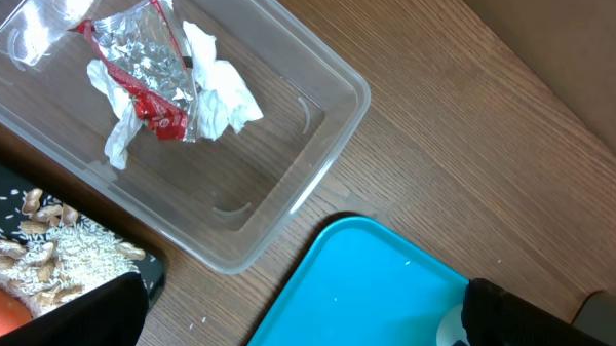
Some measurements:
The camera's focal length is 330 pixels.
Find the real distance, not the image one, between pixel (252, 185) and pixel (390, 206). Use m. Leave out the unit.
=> 0.154
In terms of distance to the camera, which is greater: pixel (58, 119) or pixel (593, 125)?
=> pixel (593, 125)
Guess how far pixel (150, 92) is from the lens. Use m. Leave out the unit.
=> 0.279
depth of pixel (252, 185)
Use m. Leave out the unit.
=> 0.345
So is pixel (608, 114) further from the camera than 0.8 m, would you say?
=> no
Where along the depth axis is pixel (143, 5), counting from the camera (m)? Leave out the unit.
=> 0.274
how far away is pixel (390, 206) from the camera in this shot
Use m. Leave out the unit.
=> 0.372
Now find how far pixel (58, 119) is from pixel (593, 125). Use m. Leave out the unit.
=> 0.597
